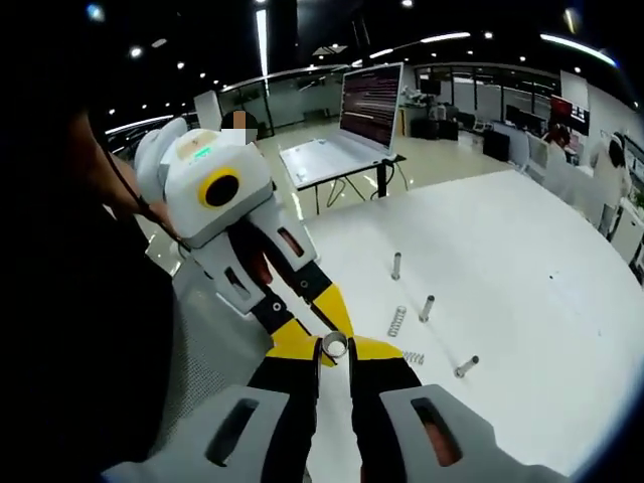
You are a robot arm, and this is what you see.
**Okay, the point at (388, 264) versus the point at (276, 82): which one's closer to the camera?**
The point at (388, 264).

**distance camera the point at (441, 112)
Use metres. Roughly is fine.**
3.8 metres.

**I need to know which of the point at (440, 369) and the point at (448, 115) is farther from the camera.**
The point at (448, 115).

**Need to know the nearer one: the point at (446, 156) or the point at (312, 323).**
The point at (312, 323).

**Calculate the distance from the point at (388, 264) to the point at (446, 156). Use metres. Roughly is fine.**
3.7 metres.

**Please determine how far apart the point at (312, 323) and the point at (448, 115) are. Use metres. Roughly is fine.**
5.5 metres.

